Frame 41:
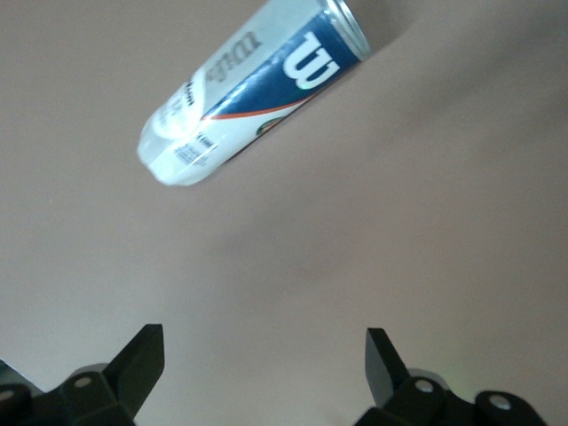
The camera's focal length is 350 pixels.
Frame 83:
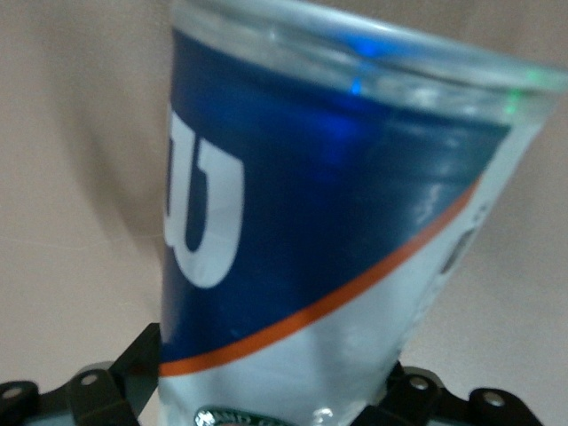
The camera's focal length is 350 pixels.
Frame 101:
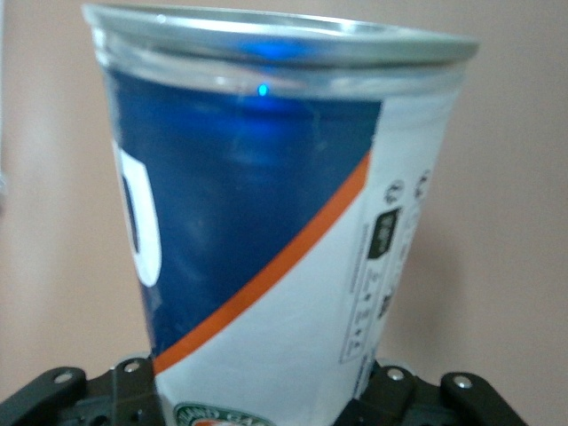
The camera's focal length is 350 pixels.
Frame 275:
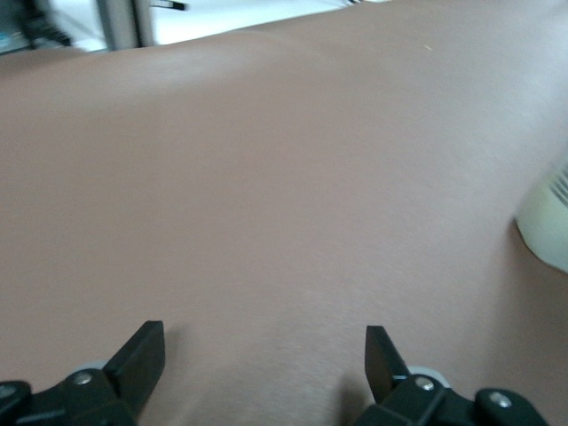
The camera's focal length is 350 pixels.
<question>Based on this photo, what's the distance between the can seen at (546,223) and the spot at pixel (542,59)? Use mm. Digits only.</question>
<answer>443</answer>
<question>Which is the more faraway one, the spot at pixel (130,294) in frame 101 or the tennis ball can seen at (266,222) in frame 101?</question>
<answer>spot at pixel (130,294) in frame 101</answer>
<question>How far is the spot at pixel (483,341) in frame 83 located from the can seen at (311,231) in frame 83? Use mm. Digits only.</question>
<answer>111</answer>
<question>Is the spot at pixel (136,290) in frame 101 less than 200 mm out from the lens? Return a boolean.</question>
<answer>False</answer>
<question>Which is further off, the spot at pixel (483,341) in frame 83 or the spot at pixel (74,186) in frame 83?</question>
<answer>spot at pixel (483,341) in frame 83</answer>
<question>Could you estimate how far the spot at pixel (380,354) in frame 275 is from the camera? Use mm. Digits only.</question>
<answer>127</answer>
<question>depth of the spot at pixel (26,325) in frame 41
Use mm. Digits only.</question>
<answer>654</answer>
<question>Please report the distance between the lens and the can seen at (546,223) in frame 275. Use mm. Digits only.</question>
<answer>213</answer>
